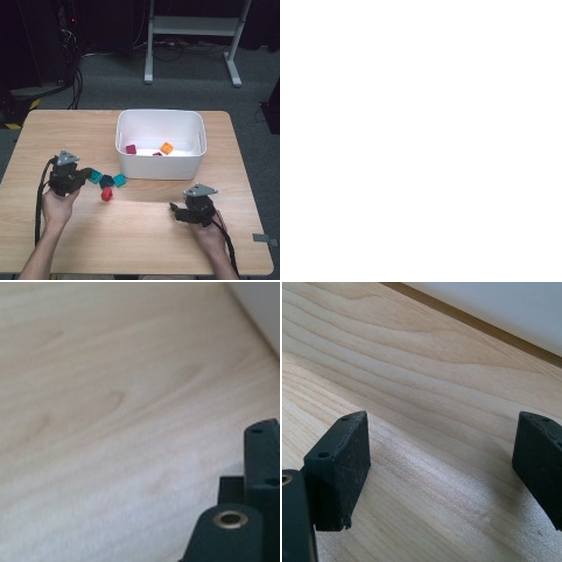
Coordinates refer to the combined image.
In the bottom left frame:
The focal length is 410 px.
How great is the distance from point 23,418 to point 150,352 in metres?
0.08

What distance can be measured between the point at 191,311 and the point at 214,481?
12.9cm

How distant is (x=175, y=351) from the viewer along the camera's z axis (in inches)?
10.50

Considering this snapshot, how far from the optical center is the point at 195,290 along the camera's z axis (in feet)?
0.97

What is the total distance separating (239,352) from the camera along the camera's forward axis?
0.853 feet

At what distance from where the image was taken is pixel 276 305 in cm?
21.8

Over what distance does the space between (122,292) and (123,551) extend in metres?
0.18

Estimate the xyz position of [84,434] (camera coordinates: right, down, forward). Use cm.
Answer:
(-2.9, 0.7, 23.9)

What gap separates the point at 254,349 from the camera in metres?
0.26

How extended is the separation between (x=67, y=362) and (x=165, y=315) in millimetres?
72

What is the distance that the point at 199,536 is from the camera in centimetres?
6.6

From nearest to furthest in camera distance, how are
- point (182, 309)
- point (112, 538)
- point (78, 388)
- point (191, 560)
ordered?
point (191, 560), point (112, 538), point (78, 388), point (182, 309)

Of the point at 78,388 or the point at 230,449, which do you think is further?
the point at 78,388

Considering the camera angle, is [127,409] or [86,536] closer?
[86,536]

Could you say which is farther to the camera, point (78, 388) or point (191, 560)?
point (78, 388)

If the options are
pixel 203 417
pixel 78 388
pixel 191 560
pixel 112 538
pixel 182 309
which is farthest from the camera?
pixel 182 309

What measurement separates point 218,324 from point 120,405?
9.0 cm

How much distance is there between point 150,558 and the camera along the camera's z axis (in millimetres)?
197

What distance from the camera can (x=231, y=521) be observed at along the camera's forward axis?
70 mm

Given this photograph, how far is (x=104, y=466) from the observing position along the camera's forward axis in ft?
0.74

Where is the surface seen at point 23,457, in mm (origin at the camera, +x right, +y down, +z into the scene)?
(-59, 19, 236)

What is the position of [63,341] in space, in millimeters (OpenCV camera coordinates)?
(-46, -51, 280)

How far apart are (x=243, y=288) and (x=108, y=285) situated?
10.0 centimetres
